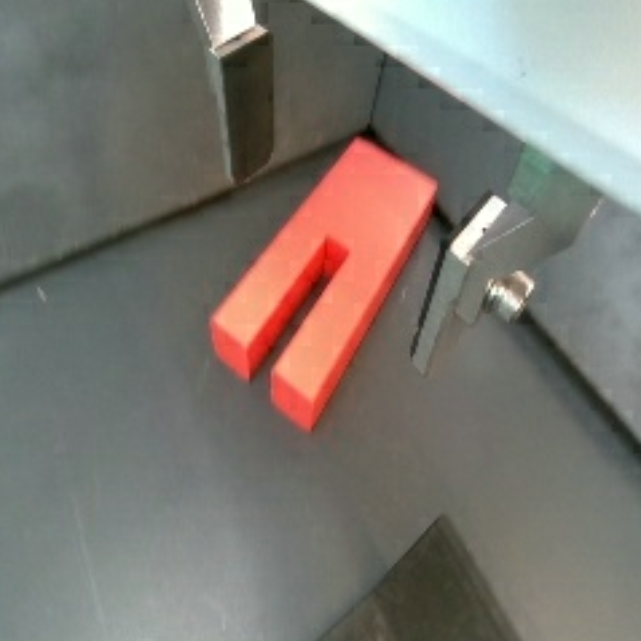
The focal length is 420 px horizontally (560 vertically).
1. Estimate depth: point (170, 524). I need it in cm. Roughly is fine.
19 centimetres
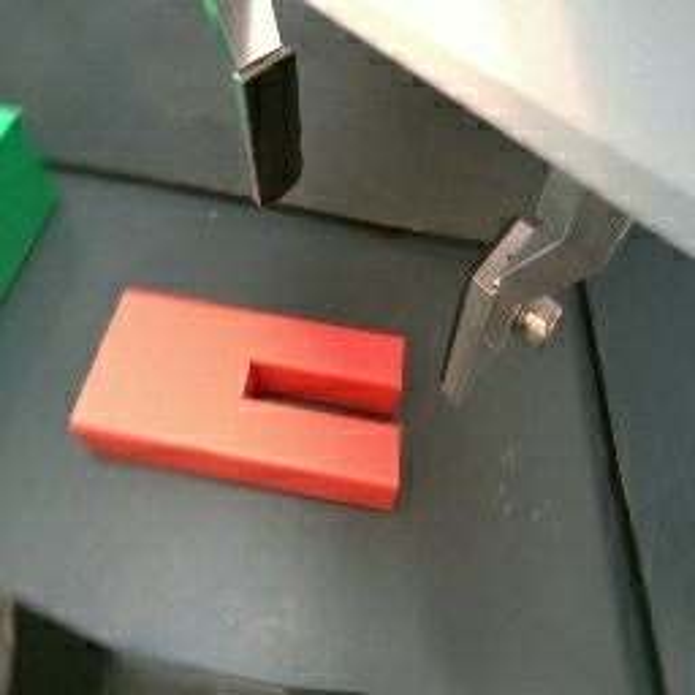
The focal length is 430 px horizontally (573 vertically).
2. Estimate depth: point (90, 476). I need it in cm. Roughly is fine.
20 centimetres
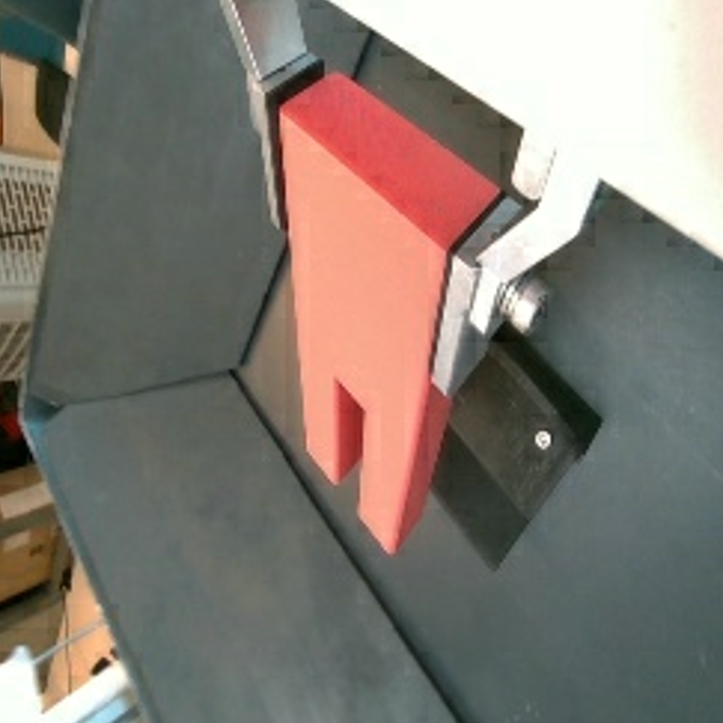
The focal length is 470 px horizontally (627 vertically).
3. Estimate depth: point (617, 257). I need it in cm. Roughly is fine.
31 centimetres
